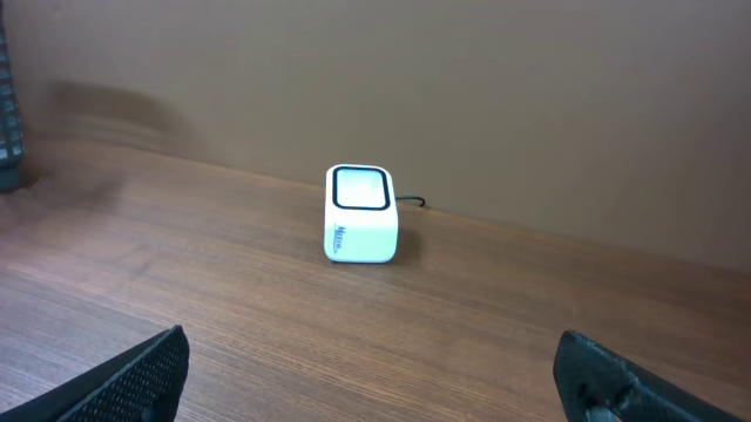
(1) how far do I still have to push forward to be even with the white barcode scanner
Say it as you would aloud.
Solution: Thirty-three centimetres.
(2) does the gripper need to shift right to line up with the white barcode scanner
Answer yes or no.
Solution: No.
